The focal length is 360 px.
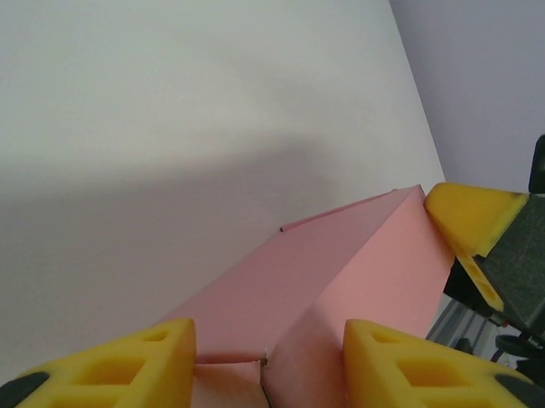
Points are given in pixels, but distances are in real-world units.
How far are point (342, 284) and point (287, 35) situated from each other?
272 mm

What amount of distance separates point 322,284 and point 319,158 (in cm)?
21.3

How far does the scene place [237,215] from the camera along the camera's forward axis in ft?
0.719

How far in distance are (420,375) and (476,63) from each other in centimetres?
69.1

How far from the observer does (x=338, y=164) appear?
1.076 feet

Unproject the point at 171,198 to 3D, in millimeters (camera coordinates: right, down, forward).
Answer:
(-53, -3, 187)

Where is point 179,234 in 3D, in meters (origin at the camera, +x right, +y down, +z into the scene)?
(-0.049, 0.016, 0.185)

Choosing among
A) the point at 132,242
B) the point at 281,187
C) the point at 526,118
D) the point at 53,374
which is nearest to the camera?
the point at 53,374

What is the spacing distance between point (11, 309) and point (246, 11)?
0.827 feet

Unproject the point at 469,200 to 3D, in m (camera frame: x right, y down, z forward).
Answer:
(0.093, -0.001, 0.166)

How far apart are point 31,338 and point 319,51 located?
332mm

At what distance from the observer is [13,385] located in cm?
6.0

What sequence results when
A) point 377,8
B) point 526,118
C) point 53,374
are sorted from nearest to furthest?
point 53,374 → point 377,8 → point 526,118

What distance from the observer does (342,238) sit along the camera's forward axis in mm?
144

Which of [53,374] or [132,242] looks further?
[132,242]

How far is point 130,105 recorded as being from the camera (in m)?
0.181

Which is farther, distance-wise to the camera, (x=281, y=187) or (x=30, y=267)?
(x=281, y=187)

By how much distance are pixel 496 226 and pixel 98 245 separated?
0.573 feet

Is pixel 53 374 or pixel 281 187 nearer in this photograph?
pixel 53 374

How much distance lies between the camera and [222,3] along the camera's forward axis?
256mm

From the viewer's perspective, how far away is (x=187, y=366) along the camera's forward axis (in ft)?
0.267

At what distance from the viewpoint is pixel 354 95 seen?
392mm

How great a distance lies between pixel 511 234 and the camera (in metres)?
0.154
